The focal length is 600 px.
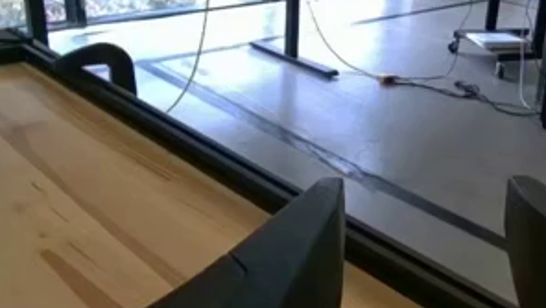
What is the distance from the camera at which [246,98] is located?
2.50 metres

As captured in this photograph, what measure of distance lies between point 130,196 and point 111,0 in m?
3.05

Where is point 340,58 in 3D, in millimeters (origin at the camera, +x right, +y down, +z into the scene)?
(344, -483, 2986)

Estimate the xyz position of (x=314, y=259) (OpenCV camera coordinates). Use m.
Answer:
(0.006, 0.013, 0.077)

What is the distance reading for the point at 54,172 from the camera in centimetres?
50.5

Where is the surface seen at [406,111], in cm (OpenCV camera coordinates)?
(56.4, -17.7, 246.5)

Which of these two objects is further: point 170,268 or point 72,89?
point 72,89

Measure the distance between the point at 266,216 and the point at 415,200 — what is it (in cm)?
142.6

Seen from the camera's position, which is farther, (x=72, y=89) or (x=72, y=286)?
(x=72, y=89)

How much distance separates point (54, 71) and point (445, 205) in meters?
1.35

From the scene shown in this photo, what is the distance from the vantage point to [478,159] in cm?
205.9

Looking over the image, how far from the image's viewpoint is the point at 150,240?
0.42 meters

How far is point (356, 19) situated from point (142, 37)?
1339mm

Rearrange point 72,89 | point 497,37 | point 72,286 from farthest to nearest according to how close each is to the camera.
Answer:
point 497,37
point 72,89
point 72,286

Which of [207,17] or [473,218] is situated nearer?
[473,218]

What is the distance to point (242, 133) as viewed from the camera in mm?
2171

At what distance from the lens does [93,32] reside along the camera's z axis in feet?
10.33

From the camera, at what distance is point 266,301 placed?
0.07 meters

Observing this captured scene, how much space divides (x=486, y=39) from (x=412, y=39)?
1.394ft

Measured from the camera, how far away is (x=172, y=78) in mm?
2661

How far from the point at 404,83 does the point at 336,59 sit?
1.244ft

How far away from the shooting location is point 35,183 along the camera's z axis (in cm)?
48.9

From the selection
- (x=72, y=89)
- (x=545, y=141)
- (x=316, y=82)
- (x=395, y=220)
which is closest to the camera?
(x=72, y=89)
